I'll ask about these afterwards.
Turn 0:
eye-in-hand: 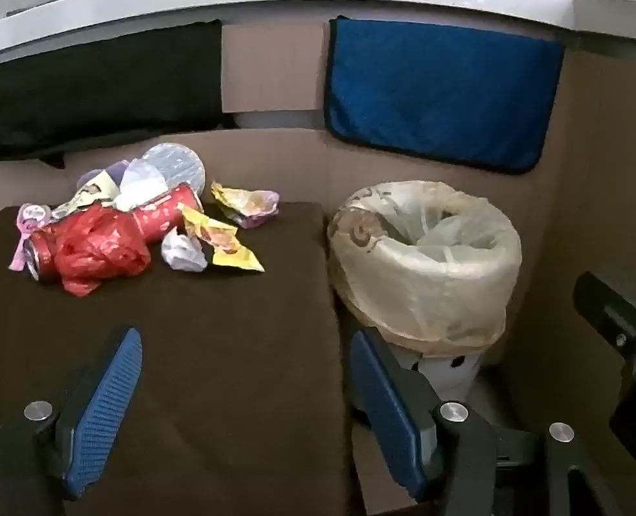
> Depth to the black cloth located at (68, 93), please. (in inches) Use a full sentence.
From where the picture was taken, the black cloth located at (68, 93) is about 18.7 in away.
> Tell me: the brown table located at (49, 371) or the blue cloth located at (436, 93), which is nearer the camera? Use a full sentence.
From the camera's viewpoint, the closer of the brown table located at (49, 371) and the blue cloth located at (436, 93) is the brown table.
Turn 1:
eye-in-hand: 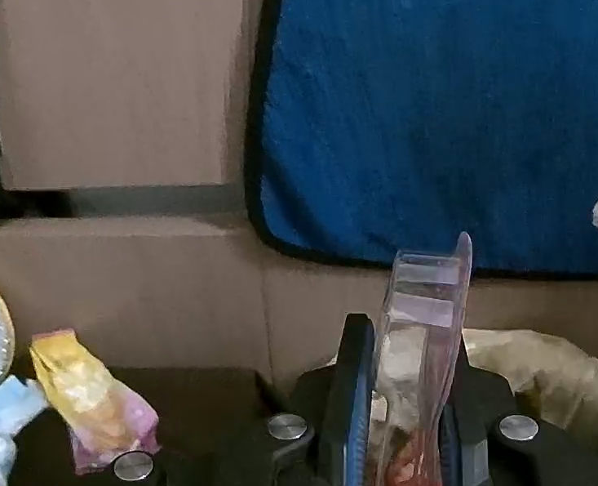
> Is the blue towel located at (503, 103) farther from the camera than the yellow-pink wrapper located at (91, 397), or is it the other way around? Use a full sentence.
Of the blue towel located at (503, 103) and the yellow-pink wrapper located at (91, 397), the more distant from the viewpoint is the yellow-pink wrapper.
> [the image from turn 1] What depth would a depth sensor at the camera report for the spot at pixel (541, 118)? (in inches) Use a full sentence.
The distance from the camera to the spot at pixel (541, 118) is 9.6 in.
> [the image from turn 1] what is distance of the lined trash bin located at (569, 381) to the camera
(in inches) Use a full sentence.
The lined trash bin located at (569, 381) is at a depth of 11.8 in.
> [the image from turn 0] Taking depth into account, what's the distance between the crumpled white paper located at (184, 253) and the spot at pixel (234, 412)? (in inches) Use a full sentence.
The segment joining the crumpled white paper located at (184, 253) and the spot at pixel (234, 412) has a length of 8.3 in.
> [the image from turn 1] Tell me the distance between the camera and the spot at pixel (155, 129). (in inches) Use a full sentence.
The camera is separated from the spot at pixel (155, 129) by 9.9 in.
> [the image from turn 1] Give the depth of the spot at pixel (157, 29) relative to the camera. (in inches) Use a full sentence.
The spot at pixel (157, 29) has a depth from the camera of 8.8 in.
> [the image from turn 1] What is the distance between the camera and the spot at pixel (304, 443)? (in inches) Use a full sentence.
Relative to the camera, the spot at pixel (304, 443) sits at a depth of 3.1 in.
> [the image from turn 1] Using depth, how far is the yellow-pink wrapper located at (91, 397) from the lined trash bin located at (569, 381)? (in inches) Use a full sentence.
Going straight from the yellow-pink wrapper located at (91, 397) to the lined trash bin located at (569, 381) covers 12.4 in.
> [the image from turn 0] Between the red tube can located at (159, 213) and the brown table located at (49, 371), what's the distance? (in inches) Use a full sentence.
From the red tube can located at (159, 213) to the brown table located at (49, 371) it is 9.6 in.
